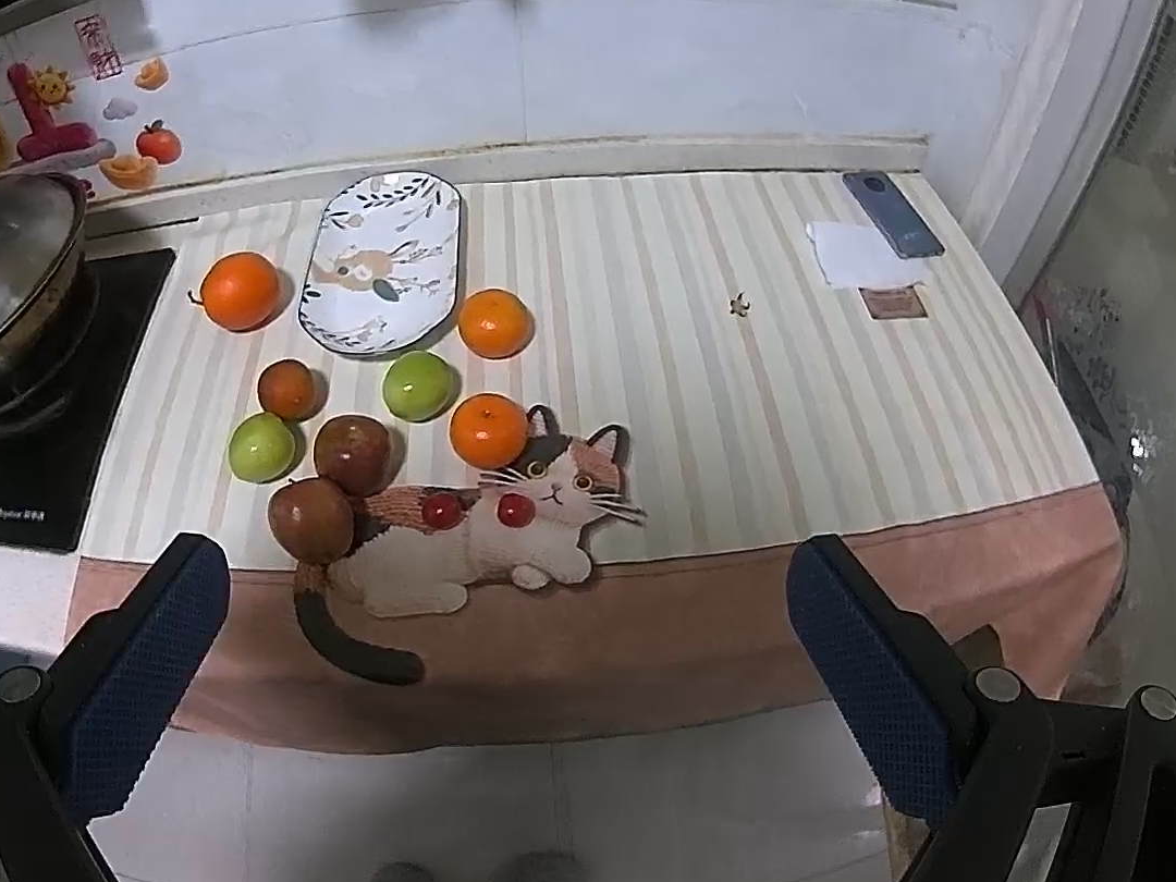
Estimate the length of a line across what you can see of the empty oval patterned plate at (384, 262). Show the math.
Actual span ≈ 16.5 cm
Edge pixels: (308, 261), (460, 268)
Apparent span = √((460 - 308)² + (268 - 261)²) = 152 px
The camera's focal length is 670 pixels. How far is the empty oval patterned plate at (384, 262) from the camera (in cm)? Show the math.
Depth = focal length · actual span / apparent span = 670 · 16.5 / 152 = 72.7 cm
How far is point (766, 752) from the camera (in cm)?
105.2
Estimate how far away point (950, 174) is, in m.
0.805
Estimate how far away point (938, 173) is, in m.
0.803
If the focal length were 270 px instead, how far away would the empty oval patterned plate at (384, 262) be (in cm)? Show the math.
Depth = focal length · actual span / apparent span = 270 · 16.5 / 152 = 29.3 cm
